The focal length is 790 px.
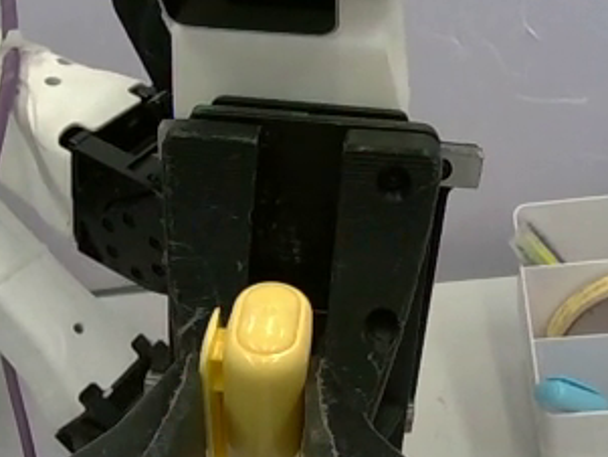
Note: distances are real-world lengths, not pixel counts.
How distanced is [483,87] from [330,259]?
538 mm

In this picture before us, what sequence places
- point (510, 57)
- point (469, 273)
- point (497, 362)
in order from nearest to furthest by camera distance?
point (497, 362), point (510, 57), point (469, 273)

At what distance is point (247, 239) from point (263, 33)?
46mm

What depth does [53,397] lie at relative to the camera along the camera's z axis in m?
0.45

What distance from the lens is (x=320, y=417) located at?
0.357 ft

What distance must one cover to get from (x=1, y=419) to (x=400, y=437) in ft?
1.81

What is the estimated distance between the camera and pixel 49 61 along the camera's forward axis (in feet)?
1.16

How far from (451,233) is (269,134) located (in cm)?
59.8

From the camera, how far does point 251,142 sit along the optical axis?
0.18 meters

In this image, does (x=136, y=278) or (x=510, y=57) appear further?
(x=510, y=57)

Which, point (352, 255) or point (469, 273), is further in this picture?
point (469, 273)

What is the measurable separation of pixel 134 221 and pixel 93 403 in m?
0.17

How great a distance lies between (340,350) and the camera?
0.589 ft

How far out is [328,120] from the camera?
182mm

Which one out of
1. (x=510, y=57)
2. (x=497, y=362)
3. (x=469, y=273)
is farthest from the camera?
(x=469, y=273)

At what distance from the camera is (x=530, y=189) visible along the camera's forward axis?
0.73m

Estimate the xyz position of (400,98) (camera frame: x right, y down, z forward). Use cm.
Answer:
(2.3, -3.0, 18.8)

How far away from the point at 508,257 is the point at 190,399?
0.68 meters

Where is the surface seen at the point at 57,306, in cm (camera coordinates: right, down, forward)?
(-14.1, 4.5, 44.9)

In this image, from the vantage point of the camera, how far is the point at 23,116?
33.3 centimetres

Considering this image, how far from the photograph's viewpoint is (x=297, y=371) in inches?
4.89

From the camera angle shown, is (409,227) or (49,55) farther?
(49,55)

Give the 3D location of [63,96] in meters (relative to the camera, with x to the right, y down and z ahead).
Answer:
(-0.101, -0.055, 0.337)
